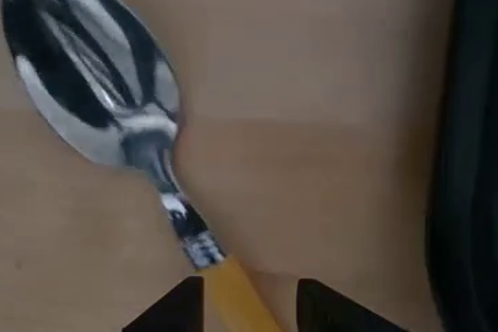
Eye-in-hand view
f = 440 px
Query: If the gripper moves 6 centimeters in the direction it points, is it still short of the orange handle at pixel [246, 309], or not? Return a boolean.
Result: False
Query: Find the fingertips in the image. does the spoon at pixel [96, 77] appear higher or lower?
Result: Higher
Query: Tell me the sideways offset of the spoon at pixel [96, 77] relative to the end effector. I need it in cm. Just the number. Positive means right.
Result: -4.9
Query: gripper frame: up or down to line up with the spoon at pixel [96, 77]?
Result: up
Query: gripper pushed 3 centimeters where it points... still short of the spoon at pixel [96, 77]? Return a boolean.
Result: True
